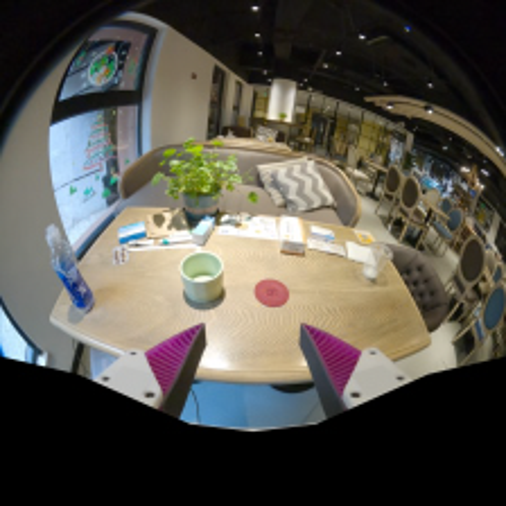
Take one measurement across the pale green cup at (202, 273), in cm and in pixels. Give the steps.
Real size ≈ 12.2 cm
Edge pixels: (202, 251), (202, 301)
Size in the image = 301 - 251 = 50 px
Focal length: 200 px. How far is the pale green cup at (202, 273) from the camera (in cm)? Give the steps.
Depth = focal length · real size / size in the image = 200 · 12.2 / 50 = 48.8 cm
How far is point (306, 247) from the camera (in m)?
0.68
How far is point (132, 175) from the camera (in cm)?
123.4
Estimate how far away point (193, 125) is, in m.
2.48
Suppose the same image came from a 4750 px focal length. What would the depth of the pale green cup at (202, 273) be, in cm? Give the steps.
Depth = focal length · real size / size in the image = 4750 · 12.2 / 50 = 1159.0 cm
